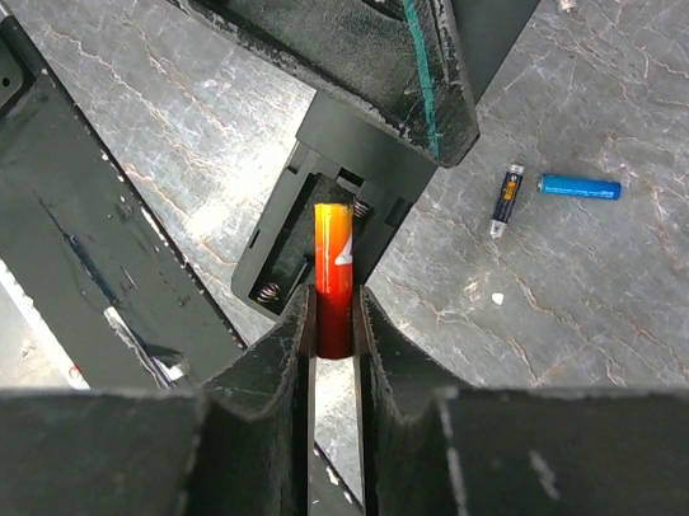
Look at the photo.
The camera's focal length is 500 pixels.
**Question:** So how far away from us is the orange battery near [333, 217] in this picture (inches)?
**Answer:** 5.3 in.

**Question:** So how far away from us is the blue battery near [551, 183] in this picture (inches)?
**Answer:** 10.8 in.

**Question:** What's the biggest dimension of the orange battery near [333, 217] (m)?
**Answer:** 0.042 m.

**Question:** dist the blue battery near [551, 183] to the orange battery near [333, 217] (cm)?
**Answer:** 18.5 cm.

